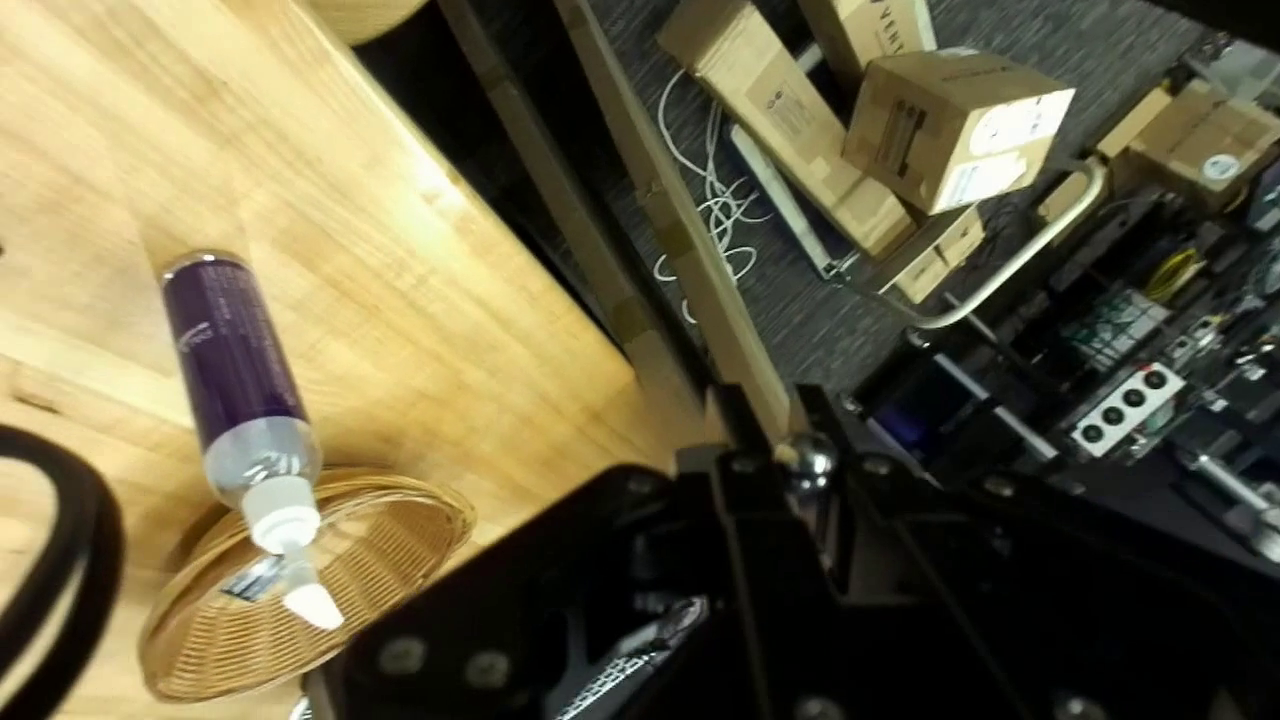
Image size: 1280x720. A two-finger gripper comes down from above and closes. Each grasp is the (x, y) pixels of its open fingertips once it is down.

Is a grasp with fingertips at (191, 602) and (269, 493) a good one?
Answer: No

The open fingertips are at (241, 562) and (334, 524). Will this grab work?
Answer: Yes

